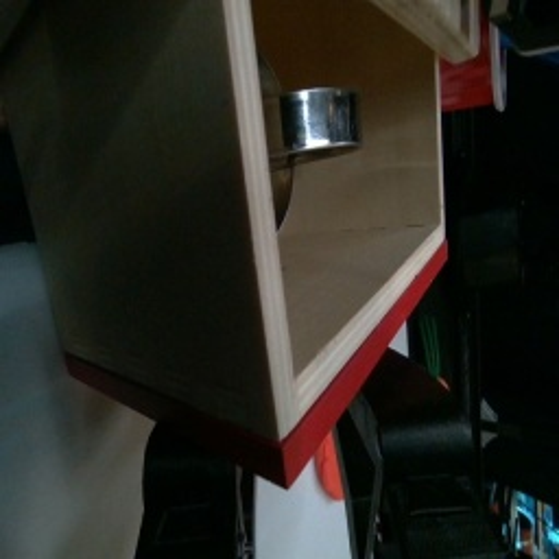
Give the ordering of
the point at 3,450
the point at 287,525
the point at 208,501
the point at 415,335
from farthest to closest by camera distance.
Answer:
the point at 415,335
the point at 287,525
the point at 3,450
the point at 208,501

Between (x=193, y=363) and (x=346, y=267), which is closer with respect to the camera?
(x=193, y=363)

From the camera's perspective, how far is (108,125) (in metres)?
0.07

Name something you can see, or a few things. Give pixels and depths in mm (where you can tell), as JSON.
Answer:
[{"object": "metal cutter", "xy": [319, 119]}, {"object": "drawer", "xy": [361, 241], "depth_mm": 124}]

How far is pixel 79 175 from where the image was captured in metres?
0.08

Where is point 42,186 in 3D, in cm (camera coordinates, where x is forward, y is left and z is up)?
(9.5, 6.7, 2.1)

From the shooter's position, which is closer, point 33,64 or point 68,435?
point 33,64

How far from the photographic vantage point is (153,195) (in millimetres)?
64

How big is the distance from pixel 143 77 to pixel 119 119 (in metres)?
0.01

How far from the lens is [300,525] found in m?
0.23

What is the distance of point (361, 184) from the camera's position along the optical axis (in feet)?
0.44

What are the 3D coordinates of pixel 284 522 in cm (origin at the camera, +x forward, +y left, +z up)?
(21.3, -0.2, -11.2)

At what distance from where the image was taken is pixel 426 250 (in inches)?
4.42

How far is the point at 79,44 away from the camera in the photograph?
0.07 m

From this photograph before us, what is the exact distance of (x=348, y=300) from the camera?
0.09m

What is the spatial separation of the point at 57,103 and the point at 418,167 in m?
0.11

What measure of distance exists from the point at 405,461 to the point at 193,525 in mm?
45
